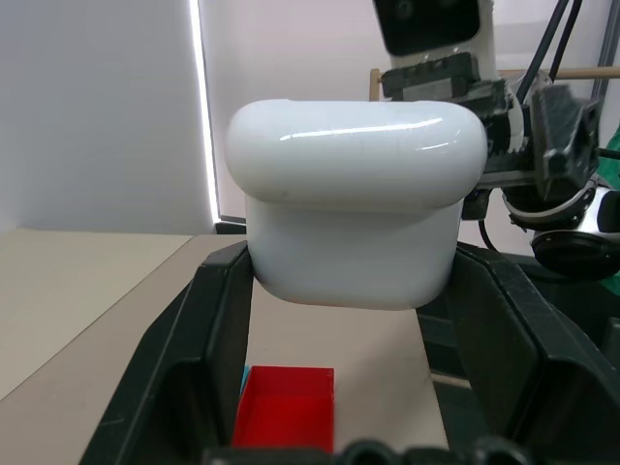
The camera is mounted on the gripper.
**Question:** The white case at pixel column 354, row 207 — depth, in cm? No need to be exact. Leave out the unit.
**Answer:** 8

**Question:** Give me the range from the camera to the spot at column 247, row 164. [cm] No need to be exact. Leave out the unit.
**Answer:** 7

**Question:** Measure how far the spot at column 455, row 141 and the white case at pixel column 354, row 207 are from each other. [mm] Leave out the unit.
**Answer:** 23

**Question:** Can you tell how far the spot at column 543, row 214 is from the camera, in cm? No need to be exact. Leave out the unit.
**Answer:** 29

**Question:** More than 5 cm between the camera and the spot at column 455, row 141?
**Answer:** Yes.

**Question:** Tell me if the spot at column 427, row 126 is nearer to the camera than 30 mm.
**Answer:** No.

